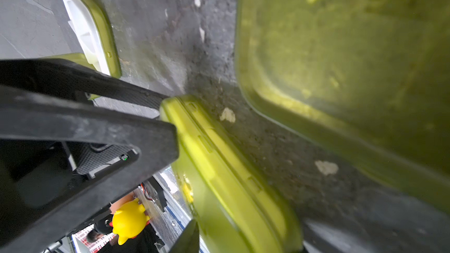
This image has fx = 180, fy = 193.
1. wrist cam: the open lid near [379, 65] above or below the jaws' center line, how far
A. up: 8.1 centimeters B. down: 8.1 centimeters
A. up: 8.1 centimeters
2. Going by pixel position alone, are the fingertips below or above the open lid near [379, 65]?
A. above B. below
B. below
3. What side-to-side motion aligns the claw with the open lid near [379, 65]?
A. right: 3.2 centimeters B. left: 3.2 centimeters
A. right: 3.2 centimeters
